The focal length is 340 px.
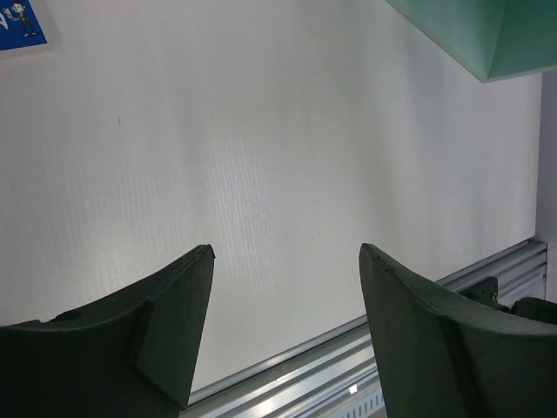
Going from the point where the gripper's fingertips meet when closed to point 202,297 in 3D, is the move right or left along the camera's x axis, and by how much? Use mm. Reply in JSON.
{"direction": "left", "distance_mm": 32}

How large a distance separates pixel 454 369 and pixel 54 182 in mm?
299

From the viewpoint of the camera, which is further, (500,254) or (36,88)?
(500,254)

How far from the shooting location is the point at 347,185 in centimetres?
42.2

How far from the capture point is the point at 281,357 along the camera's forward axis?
1.329 feet

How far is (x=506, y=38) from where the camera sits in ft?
1.704

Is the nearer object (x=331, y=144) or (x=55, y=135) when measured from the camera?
(x=55, y=135)

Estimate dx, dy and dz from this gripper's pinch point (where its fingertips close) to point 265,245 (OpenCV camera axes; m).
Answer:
(-0.021, 0.020, 0.223)

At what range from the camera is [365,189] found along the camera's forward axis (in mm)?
438

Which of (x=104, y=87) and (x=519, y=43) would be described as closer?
(x=104, y=87)

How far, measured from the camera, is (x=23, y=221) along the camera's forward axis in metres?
0.259

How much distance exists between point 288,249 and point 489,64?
0.442 metres

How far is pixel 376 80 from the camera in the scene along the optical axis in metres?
0.424

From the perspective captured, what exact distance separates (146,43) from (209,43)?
0.185 ft

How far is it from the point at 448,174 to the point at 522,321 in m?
0.509

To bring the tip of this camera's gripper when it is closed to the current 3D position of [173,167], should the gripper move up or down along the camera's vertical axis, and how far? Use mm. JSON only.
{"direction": "up", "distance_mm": 58}

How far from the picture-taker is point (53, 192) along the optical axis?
10.49 inches

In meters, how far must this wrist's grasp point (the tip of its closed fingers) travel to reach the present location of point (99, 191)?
0.208

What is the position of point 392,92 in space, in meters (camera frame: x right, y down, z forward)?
(0.144, -0.153, 0.442)

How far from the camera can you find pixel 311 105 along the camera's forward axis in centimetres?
38.0

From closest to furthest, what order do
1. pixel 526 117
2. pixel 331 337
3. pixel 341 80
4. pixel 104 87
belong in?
1. pixel 104 87
2. pixel 341 80
3. pixel 331 337
4. pixel 526 117

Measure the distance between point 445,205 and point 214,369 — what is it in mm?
409

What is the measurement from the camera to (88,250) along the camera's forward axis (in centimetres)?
28.4

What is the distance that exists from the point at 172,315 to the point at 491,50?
2.047 feet

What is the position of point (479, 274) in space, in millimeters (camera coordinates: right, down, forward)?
(354, 117, 608)

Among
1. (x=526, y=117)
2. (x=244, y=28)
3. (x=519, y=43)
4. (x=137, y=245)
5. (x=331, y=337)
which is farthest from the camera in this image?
(x=526, y=117)

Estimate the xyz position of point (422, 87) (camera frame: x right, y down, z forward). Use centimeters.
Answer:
(19.4, -17.0, 47.0)
